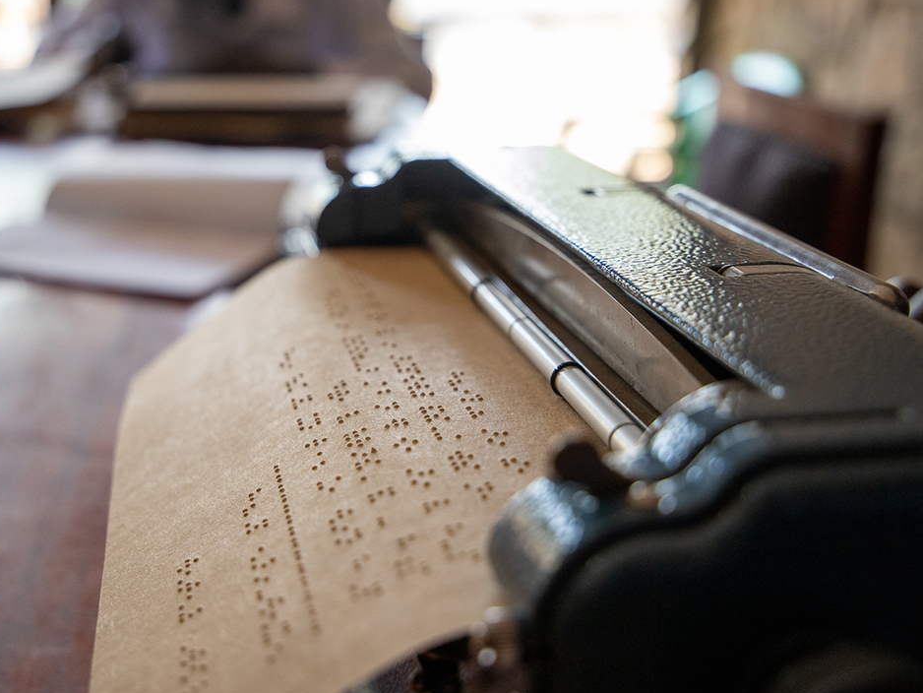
[request] Camera distance of pixel 821,598?
a. 51.0 cm b. 83.4 cm
[reply] a
[request] Check: the chrome metal bar located at 539,347 nearer than 30 cm to camera?
a. No b. Yes
[reply] a
[request] How far is the typewriter knob located at 584,466 from me, looking through this camera?
a. 51.6 cm b. 29.3 cm
[reply] a
[request] Please report the distance between the lens and the blurred document located at 153,220.
a. 115.9 cm b. 72.6 cm
[reply] a
[request] How far from the camera would you say pixel 815,352 is?
a. 33.7 cm b. 142.9 cm c. 54.6 cm d. 88.3 cm
[reply] c
[request] What is the direct line distance between the blurred document located at 153,220 and the typewriter knob located at 584,466?
a. 71.2 cm b. 16.5 cm c. 34.2 cm
[reply] a
